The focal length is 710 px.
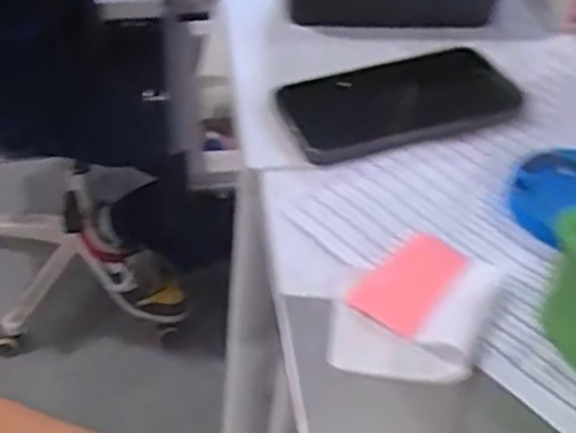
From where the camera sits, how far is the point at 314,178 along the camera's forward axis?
1.503 ft

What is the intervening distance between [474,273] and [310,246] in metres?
0.089

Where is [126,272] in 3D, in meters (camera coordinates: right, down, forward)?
(-0.289, 0.099, 1.238)

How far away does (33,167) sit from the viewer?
1609 mm

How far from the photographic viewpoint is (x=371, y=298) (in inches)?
15.54

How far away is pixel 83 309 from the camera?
4.342ft

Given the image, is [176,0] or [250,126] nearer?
[250,126]

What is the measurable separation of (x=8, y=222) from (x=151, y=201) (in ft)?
1.335

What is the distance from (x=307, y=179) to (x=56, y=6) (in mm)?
639

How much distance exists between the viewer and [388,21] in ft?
1.946

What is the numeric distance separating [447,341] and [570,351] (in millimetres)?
57

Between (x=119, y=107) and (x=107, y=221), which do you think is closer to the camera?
(x=119, y=107)

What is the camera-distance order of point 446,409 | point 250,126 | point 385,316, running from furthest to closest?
point 250,126 > point 385,316 > point 446,409

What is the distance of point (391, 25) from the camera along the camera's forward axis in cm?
59.5

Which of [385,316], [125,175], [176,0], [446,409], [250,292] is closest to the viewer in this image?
[446,409]

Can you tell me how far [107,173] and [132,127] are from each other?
0.744 m

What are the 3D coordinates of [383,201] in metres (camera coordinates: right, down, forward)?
(0.056, -0.009, 0.450)

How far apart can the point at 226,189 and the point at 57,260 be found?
2.569ft

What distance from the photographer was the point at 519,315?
0.391 m

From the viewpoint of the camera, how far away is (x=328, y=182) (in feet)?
1.500

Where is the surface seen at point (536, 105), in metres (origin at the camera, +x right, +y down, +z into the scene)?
(0.165, -0.075, 0.518)

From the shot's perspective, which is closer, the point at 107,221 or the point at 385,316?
the point at 385,316

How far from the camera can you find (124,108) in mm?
1003
